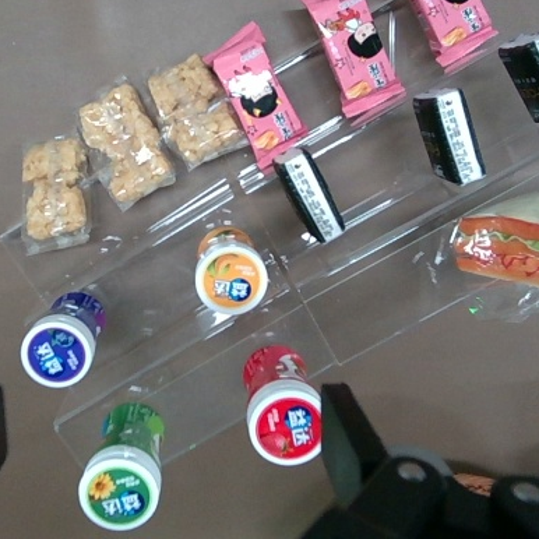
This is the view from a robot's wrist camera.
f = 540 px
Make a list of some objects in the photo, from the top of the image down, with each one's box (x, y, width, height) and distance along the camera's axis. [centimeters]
1. pink snack packet: [204, 22, 103, 150], 49.5 cm
2. blue-labeled white bottle: [20, 292, 86, 96], 41.5 cm

